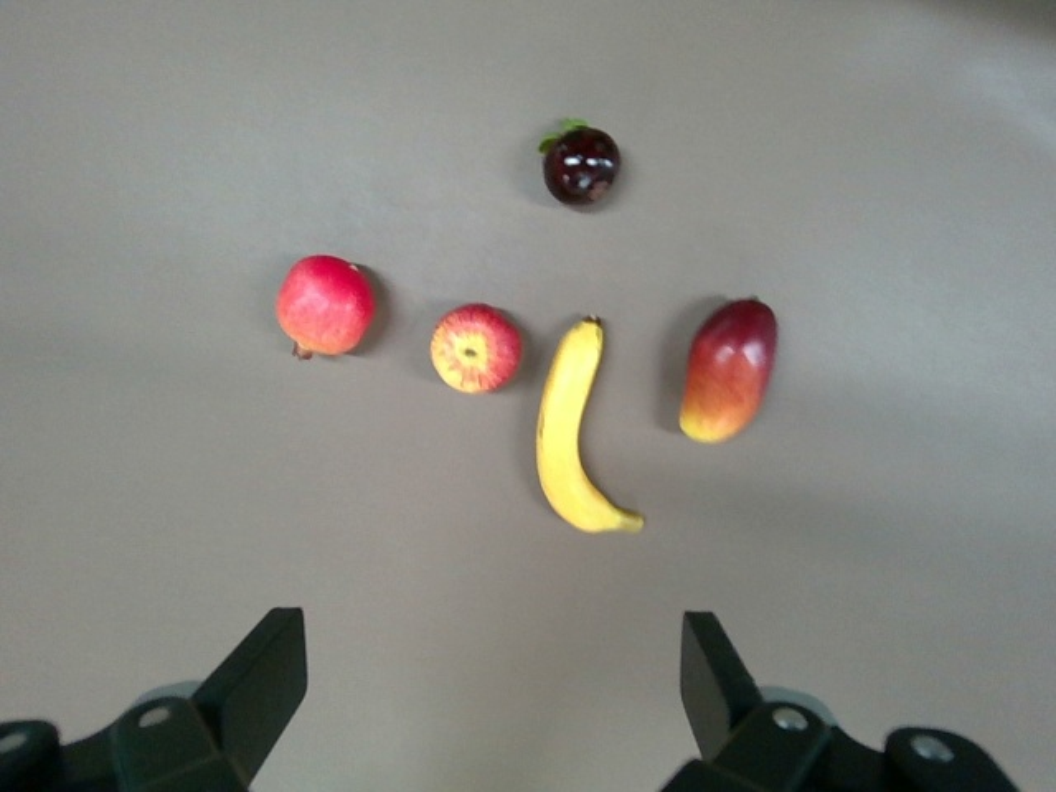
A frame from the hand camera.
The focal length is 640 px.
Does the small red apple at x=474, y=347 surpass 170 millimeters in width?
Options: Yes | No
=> No
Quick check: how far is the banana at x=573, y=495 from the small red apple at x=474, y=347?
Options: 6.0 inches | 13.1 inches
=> 6.0 inches
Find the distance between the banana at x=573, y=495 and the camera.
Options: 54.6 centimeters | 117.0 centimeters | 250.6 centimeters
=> 54.6 centimeters
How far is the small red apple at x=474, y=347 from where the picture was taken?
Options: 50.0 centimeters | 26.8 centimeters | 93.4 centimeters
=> 50.0 centimeters
